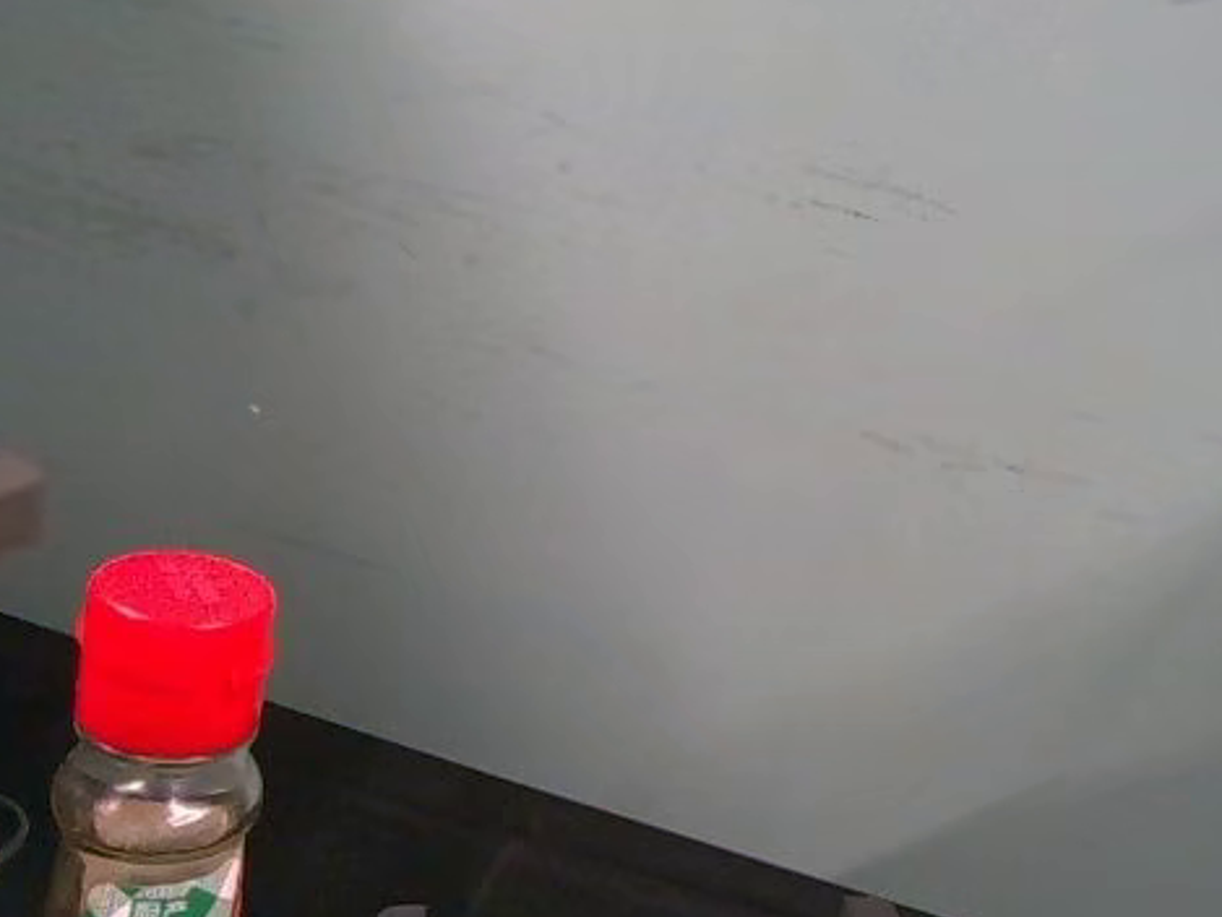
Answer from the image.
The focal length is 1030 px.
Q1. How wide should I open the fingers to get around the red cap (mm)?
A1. 30 mm.

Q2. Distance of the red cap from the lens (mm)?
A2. 164 mm.

